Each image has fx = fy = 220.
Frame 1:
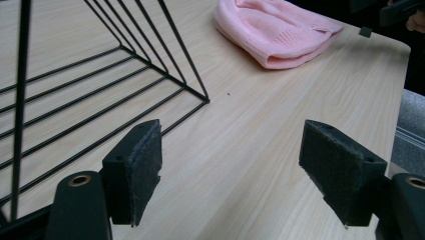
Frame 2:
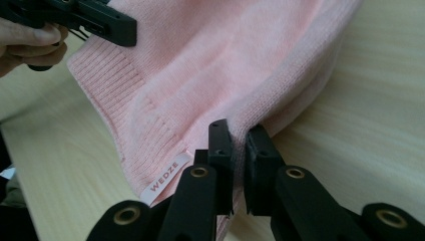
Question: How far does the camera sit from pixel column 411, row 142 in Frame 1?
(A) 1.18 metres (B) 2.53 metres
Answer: A

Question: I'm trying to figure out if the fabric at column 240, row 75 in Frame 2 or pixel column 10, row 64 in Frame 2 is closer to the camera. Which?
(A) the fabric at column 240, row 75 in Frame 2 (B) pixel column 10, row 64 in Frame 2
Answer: A

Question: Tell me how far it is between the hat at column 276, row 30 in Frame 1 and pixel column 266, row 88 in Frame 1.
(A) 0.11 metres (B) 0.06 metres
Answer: A

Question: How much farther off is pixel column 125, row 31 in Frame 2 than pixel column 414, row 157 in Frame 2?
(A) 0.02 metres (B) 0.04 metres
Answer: B

